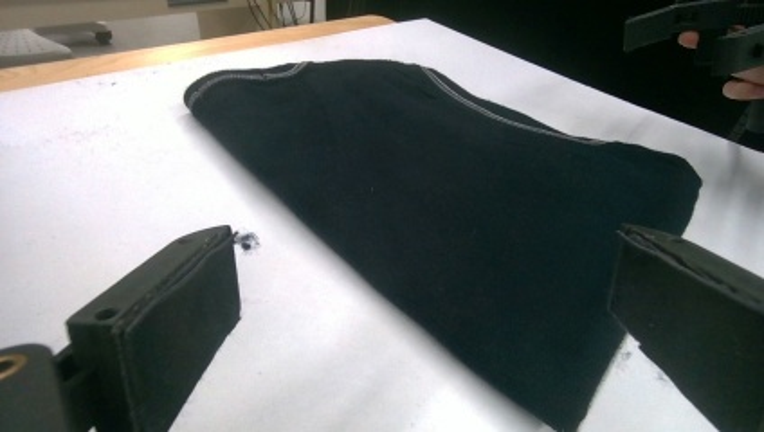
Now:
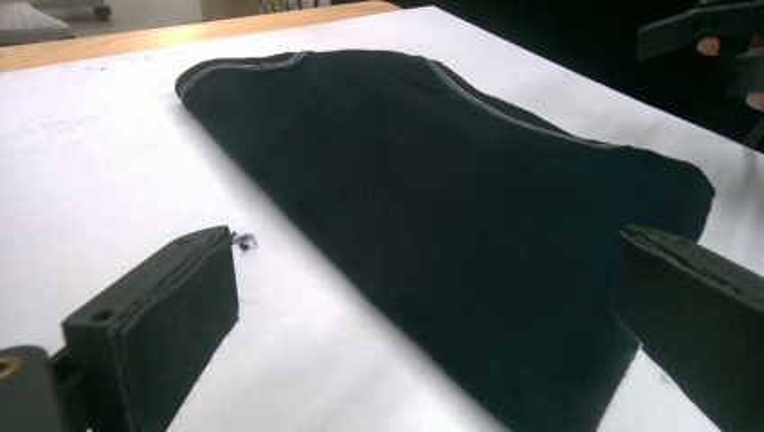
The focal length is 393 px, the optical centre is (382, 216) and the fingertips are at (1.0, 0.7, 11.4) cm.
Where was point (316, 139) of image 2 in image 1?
[319, 142]
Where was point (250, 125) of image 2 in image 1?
[256, 130]
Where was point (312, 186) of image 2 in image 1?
[316, 184]
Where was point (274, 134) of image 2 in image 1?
[279, 138]
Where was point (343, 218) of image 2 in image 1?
[347, 213]
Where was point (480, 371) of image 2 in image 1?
[482, 348]
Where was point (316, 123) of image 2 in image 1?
[318, 127]
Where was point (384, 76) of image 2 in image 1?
[382, 83]
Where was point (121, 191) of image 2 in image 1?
[136, 194]
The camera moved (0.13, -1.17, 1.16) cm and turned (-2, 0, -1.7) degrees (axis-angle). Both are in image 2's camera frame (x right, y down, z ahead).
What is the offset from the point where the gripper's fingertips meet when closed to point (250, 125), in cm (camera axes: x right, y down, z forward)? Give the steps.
Match in image 1: (256, 130)
Lens distortion: small
With the camera's turn undone = (256, 130) rotated by (2, 0, 1.7) degrees = (258, 112)
Parallax in y = 112 - 125 = -13 px
Pixels from centre = 112 - 216 = -104 px
Depth = (focal length * move down - pixels from centre * move ahead) / parallax = (393 * (-1.17) - (-104) * 1.16) / (-13) = (-459.81 - (-120.64)) / (-13) = -339.17 / (-13) = 26.1 cm
Right of the camera = (x - centre x) * depth / focal length = (250 - 382) * 26.1 / 393 = -8.8 cm
Down from the camera = (y - centre y) * depth / focal length = (125 - 216) * 26.1 / 393 = -6.0 cm
Offset = (right, down, depth) - fingertips = (-8.8, -6.0, 26.1) - (1.0, 0.7, 11.4) = (-9.8, -6.7, 14.7) cm
Would closing now pinch that exact spot? no
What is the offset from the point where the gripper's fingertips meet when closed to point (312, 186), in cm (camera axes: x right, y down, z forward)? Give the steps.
Match in image 1: (316, 184)
Lens distortion: small
With the camera's turn undone = (316, 184) rotated by (2, 0, 1.7) degrees = (317, 168)
Parallax in y = 168 - 186 = -18 px
Pixels from centre = 168 - 216 = -48 px
Depth = (focal length * move down - pixels from centre * move ahead) / parallax = (393 * (-1.17) - (-48) * 1.16) / (-18) = (-459.81 - (-55.68)) / (-18) = -404.13 / (-18) = 22.5 cm
Right of the camera = (x - centre x) * depth / focal length = (312 - 382) * 22.5 / 393 = -4.0 cm
Down from the camera = (y - centre y) * depth / focal length = (186 - 216) * 22.5 / 393 = -1.7 cm
Offset = (right, down, depth) - fingertips = (-4.0, -1.7, 22.5) - (1.0, 0.7, 11.4) = (-5.0, -2.4, 11.1) cm
Would closing now pinch that exact spot? no
